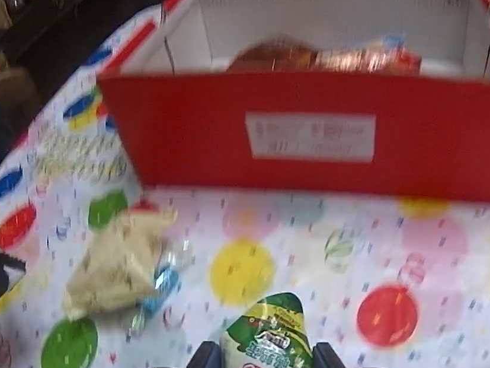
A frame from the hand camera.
Q: From where this photo was taken, how far away is the white label at column 312, row 136?
A: 271 mm from the camera.
Q: From where this photo was taken, how far away is the green-and-white pouch at column 268, row 359?
A: 139 mm from the camera.
Q: I'm curious how long the white label at column 312, row 136 is.
A: It comes to about 81 mm.
